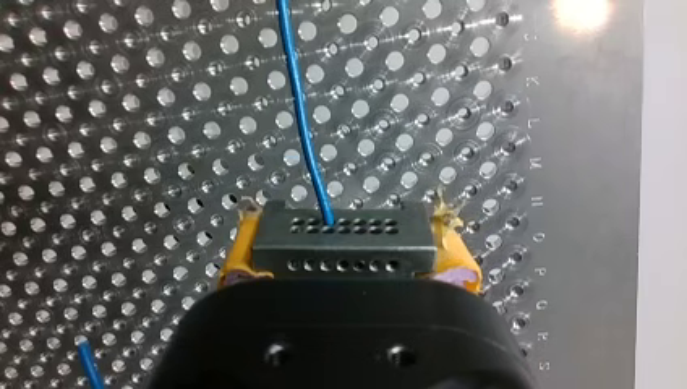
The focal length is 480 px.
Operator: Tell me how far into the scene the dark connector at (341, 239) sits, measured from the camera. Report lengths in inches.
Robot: About 4.6 in.
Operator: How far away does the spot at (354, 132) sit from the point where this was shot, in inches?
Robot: 9.8 in or so.
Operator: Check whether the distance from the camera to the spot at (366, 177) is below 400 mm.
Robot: yes
